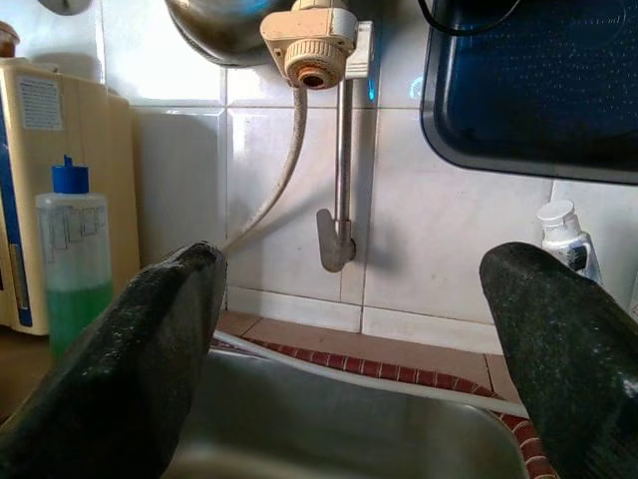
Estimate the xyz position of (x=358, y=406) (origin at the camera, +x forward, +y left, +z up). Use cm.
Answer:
(42.3, -4.2, -18.5)

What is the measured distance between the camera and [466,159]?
0.43 meters

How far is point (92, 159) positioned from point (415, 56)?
38.6 cm

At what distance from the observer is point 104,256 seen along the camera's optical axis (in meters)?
0.40

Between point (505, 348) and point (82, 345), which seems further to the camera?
point (505, 348)

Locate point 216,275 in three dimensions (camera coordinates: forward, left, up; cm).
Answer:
(9.4, 2.4, -1.0)

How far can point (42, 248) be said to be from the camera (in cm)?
38.3

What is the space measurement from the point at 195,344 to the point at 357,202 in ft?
1.37

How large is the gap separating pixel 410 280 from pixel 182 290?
0.44 m

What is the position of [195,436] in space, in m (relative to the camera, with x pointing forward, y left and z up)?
(0.475, 0.147, -0.244)

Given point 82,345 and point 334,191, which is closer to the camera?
point 82,345

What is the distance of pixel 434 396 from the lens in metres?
0.39

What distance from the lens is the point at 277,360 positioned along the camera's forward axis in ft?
1.46

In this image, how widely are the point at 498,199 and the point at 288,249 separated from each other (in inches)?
10.24

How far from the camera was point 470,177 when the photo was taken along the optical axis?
1.476 ft

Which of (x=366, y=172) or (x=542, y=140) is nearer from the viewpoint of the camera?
(x=542, y=140)

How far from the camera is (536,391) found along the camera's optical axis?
0.249ft

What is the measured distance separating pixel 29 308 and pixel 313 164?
0.35 metres

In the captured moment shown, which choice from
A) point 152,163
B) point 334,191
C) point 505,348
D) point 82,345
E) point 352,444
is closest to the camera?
point 82,345

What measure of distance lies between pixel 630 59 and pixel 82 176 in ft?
1.69

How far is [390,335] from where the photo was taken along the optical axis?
0.50 metres

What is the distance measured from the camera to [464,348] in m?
0.48

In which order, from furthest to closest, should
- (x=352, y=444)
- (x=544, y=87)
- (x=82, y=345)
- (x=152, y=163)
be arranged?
1. (x=152, y=163)
2. (x=352, y=444)
3. (x=544, y=87)
4. (x=82, y=345)
